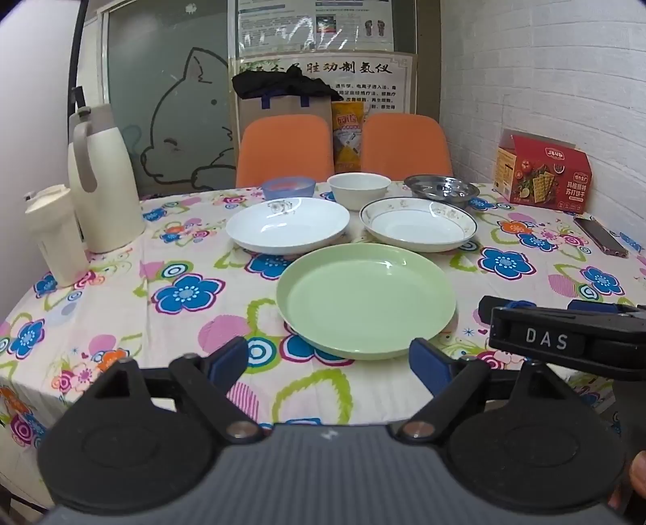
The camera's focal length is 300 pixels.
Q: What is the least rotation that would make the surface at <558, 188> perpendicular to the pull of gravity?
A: Approximately 89 degrees
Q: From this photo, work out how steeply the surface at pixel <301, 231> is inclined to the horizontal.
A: Approximately 3 degrees
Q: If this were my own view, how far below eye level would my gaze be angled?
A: Approximately 31 degrees
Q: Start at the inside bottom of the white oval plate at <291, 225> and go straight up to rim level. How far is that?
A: Approximately 1.1in
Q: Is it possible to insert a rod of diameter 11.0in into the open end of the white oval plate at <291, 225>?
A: No
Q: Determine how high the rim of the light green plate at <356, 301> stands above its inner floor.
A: Approximately 0.6in
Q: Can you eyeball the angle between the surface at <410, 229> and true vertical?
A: Approximately 89 degrees
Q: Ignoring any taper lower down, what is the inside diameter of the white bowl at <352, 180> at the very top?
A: Approximately 4.0in
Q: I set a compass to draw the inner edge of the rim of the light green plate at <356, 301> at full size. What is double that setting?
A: Approximately 6.7in
